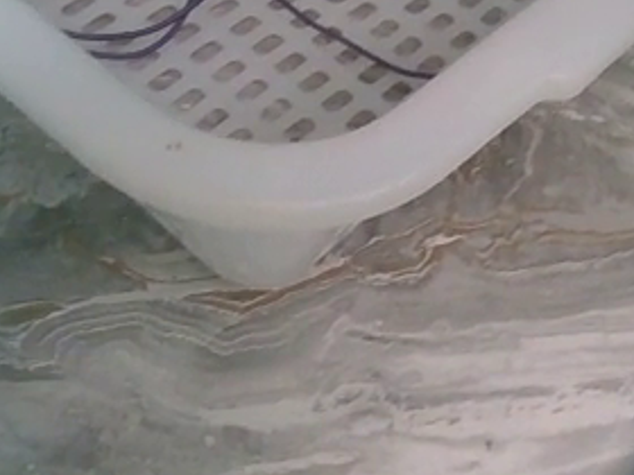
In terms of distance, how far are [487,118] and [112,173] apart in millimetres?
56

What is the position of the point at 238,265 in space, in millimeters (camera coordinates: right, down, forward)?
(-18, 7, 212)

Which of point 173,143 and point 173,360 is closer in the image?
point 173,143

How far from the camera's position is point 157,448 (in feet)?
0.69

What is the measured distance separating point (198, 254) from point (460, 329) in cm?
7.1

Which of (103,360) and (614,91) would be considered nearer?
(103,360)

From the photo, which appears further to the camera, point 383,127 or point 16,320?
point 16,320

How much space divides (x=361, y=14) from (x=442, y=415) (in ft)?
0.43

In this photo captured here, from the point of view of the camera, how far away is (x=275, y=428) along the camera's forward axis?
0.21 m

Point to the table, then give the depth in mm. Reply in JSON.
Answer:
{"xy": [336, 415], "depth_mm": 218}

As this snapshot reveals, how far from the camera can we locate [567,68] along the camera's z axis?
0.467 ft

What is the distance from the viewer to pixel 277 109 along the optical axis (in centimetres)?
25.9

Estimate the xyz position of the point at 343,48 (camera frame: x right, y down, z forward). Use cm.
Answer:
(0.8, -5.7, 27.3)

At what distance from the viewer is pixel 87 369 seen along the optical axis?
22.0 centimetres

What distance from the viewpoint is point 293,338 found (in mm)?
228

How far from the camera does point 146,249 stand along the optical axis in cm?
23.8

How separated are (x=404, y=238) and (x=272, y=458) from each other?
72 millimetres

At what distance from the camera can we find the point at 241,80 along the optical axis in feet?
0.86
